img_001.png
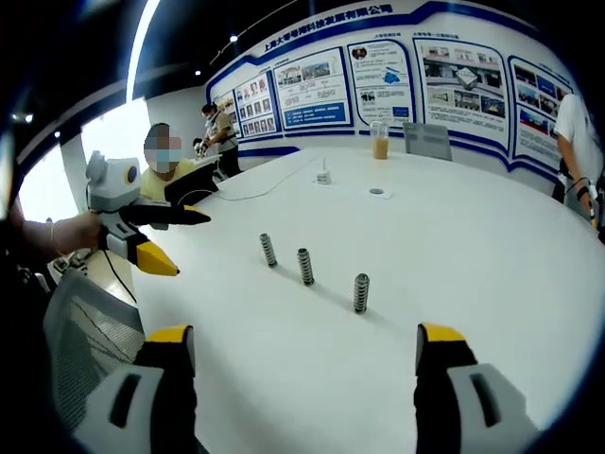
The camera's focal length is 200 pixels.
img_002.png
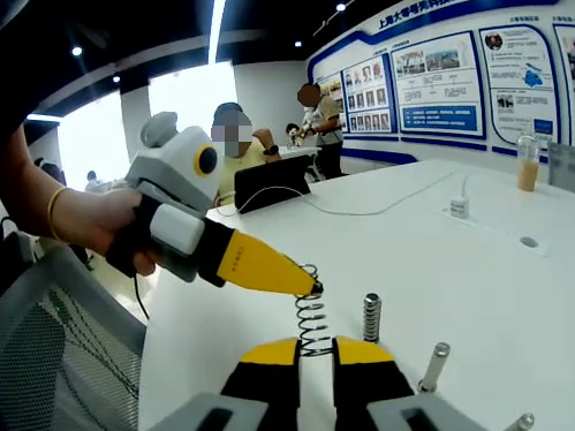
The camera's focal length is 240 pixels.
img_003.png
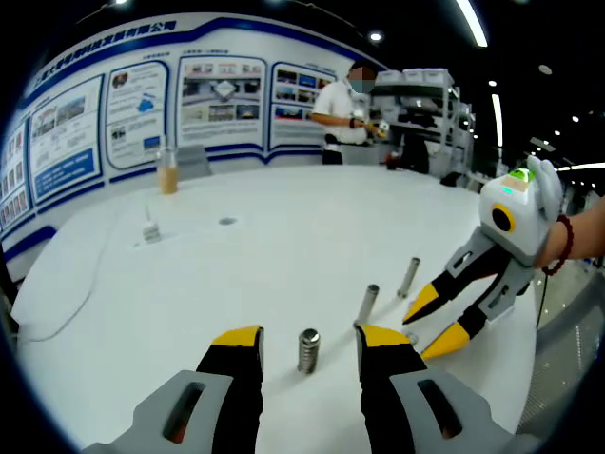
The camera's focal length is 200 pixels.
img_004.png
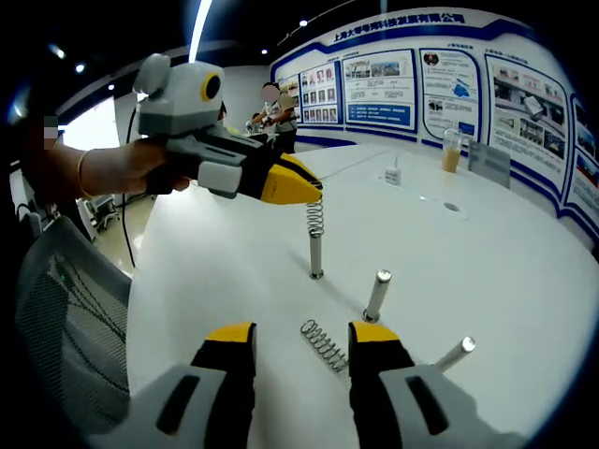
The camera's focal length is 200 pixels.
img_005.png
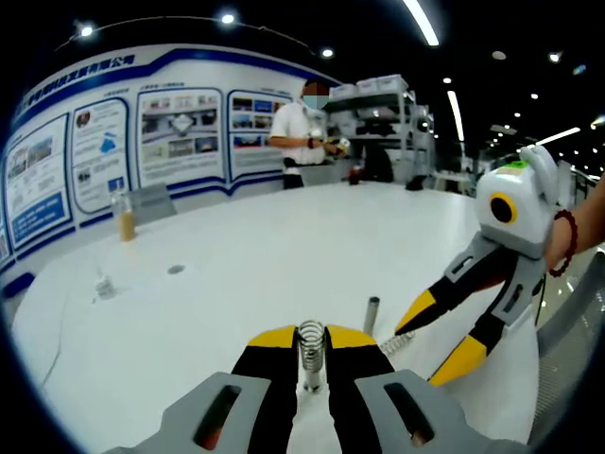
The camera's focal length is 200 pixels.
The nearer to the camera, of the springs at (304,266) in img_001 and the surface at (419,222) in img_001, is the springs at (304,266) in img_001.
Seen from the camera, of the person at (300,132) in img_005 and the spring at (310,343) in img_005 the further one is the person.
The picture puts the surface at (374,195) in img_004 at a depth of 397 mm.
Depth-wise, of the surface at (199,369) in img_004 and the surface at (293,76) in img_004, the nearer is the surface at (199,369) in img_004.
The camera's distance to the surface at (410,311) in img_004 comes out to 163 mm.
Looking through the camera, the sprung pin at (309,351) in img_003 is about 125 mm away.
